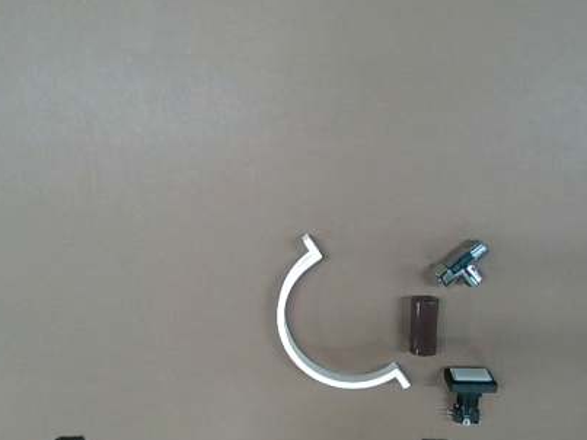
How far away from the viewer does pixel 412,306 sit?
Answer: approx. 60.6 cm
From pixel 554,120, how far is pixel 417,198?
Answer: approx. 16.1 cm
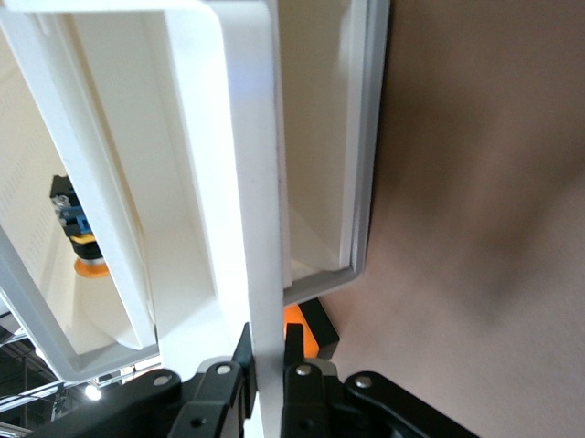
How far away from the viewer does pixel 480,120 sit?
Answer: approx. 20.8 cm
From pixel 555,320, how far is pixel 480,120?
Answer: approx. 12.0 cm
